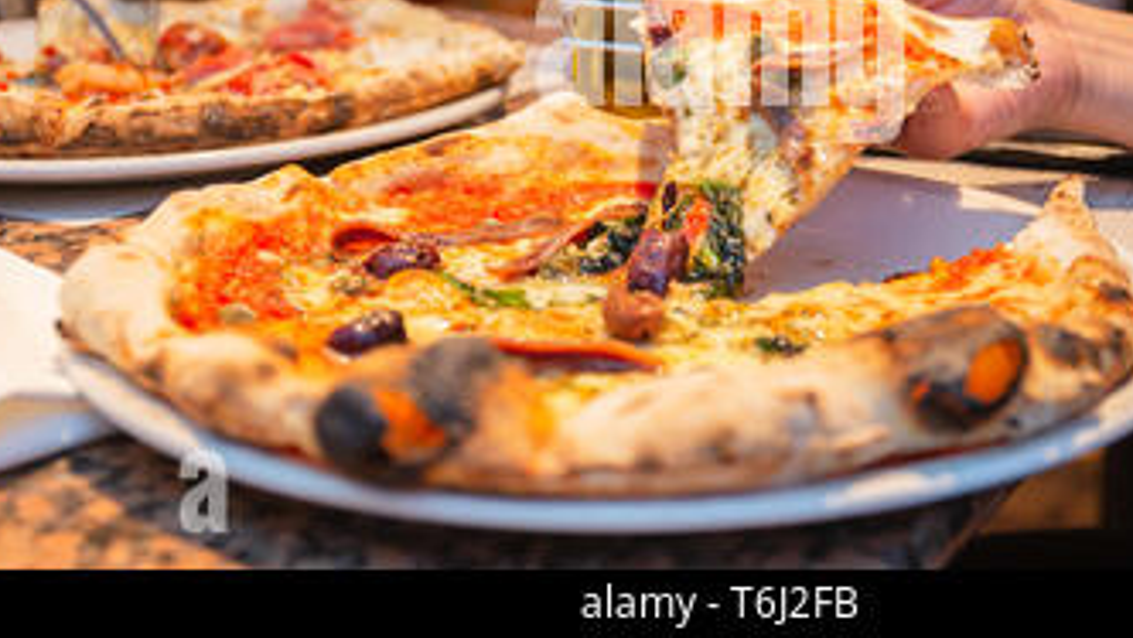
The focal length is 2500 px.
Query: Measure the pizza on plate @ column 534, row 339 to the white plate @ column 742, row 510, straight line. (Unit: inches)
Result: 3.6 inches.
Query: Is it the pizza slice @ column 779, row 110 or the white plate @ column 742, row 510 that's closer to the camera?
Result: The white plate.
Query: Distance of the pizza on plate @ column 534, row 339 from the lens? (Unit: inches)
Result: 26.4 inches.
